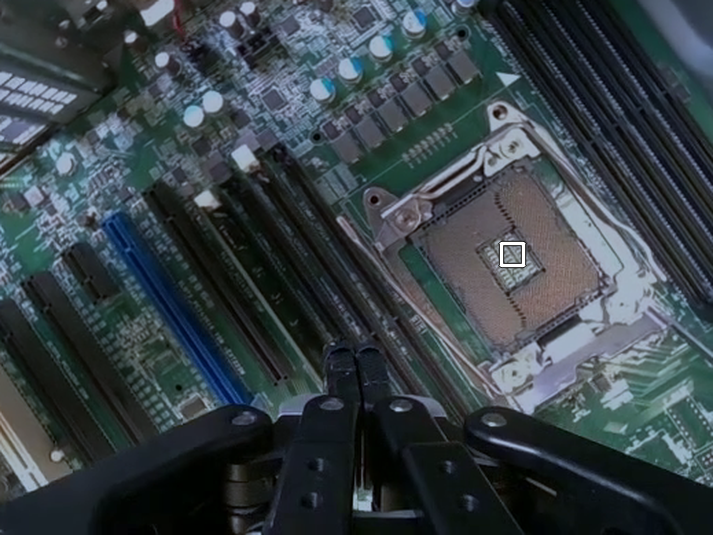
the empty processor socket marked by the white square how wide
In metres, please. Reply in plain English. Measured across, the empty processor socket marked by the white square comes to 0.048m.
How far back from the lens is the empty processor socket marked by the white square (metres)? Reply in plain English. The camera is separated from the empty processor socket marked by the white square by 0.201m.
